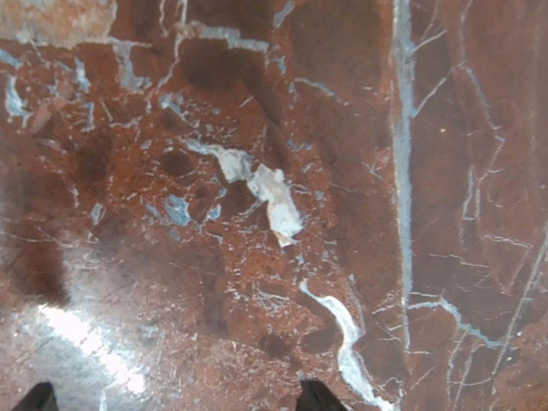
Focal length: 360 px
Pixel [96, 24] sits 85mm from the camera.
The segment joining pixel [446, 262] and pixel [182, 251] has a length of 126mm.
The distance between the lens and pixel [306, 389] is 95mm.
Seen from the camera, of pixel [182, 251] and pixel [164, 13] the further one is pixel [182, 251].
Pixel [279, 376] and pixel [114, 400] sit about 70mm from each other.
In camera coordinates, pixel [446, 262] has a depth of 188mm.
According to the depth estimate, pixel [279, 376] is 161mm from the camera.
